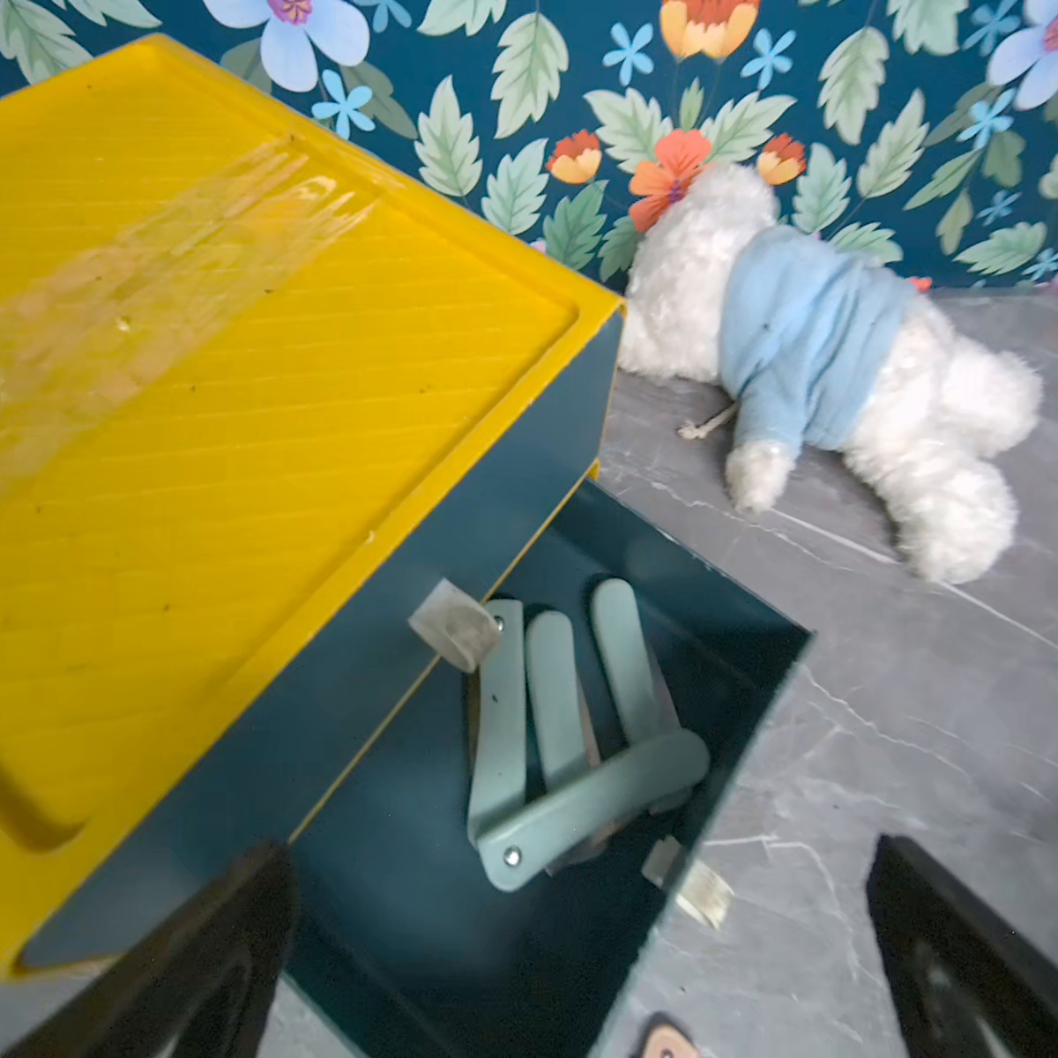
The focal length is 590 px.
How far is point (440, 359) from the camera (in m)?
0.155
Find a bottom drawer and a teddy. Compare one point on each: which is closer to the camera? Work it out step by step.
Bottom drawer: pixel (436, 964), depth ~ 21.9 cm
Teddy: pixel (847, 368), depth ~ 36.6 cm
Depths: 21.9 < 36.6
Answer: bottom drawer
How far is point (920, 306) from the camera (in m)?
0.368
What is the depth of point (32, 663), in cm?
11.3
